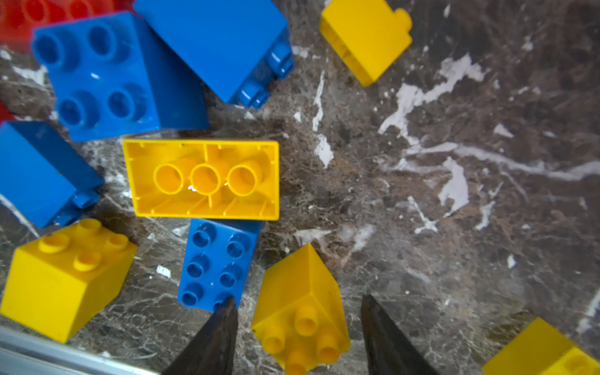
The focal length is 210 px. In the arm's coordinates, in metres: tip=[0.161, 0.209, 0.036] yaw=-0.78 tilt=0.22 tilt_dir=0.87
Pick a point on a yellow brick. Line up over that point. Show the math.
Yellow brick: at (300, 285)
Spot straight below the gripper: (298, 307)
Offset right in the image ≈ 0.001 m
Offset up in the image ≈ 0.012 m
Image right, in the arm's axes = (cos(yaw), sin(yaw)) = (cos(-0.78), sin(-0.78)) = (0.711, -0.703)
Image up, in the arm's axes = (-sin(yaw), cos(yaw)) = (0.703, 0.711)
Move = offset right · image right + offset up · image up = 0.001 · (0.711, -0.703) + 0.012 · (0.703, 0.711) = (0.009, 0.008) m
Goal = tip + move = (0.161, 0.209) + (0.009, 0.008) = (0.170, 0.217) m
Distance to move = √(0.009² + 0.008²) = 0.012 m
Lined up before the move (within 0.02 m)? 0.012 < 0.02, so yes
